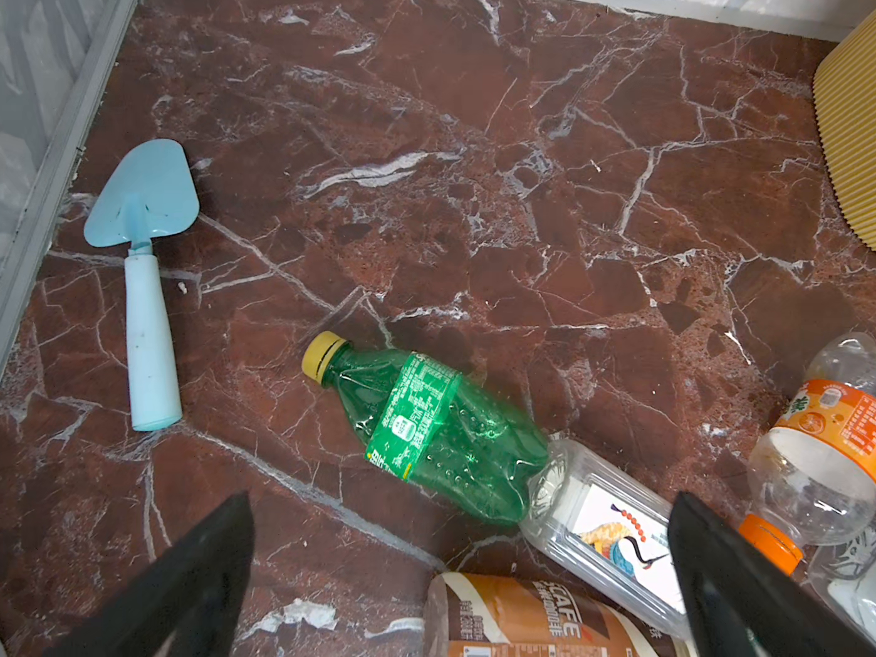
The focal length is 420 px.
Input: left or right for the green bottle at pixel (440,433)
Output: left
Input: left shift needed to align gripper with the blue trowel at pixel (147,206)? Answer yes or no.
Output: yes
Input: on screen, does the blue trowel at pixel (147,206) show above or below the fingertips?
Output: above
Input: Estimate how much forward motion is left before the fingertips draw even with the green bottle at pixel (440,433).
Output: roughly 12.4 centimeters
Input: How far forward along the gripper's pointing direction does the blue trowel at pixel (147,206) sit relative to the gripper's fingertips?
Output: roughly 21.3 centimeters
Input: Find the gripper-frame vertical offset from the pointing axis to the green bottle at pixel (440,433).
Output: 10.1 centimeters down
